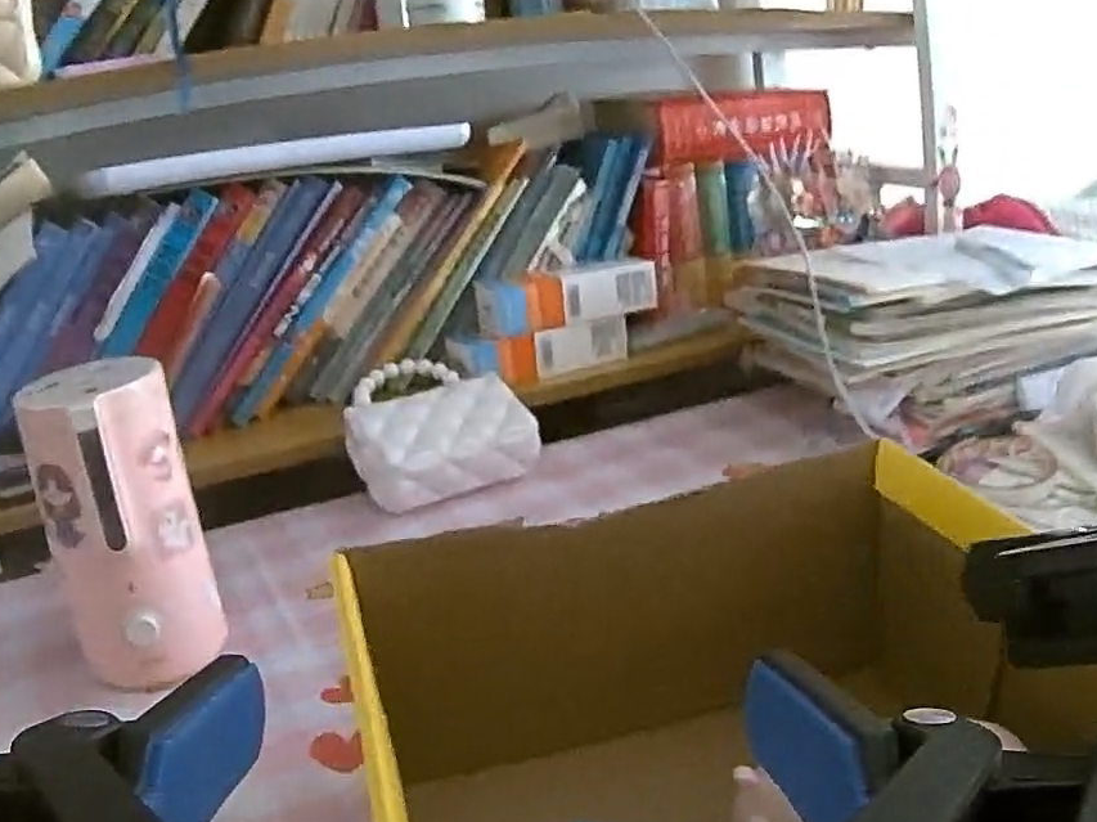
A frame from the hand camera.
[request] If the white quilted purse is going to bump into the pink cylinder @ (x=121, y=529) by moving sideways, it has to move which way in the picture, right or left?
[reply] Left
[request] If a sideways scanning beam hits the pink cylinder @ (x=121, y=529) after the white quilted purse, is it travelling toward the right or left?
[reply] Left
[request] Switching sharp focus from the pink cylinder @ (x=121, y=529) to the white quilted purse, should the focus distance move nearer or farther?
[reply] Farther
